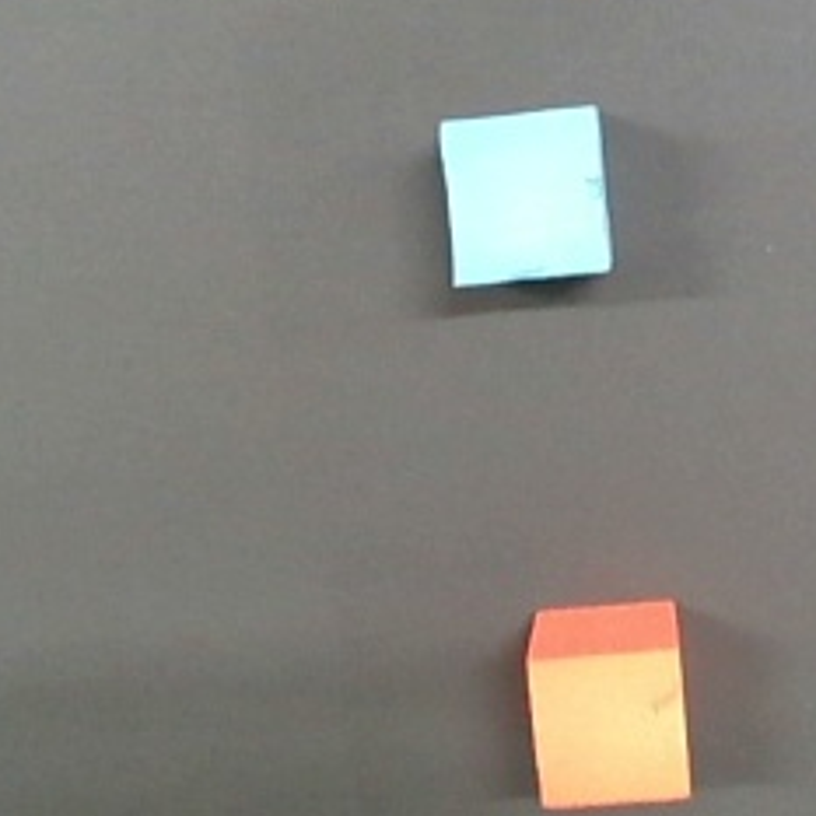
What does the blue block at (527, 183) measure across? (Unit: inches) approximately 2.4 inches
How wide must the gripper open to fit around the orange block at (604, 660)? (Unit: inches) approximately 2.3 inches
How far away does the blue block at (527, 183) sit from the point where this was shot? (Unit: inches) approximately 20.3 inches
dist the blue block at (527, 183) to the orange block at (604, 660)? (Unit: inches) approximately 7.4 inches
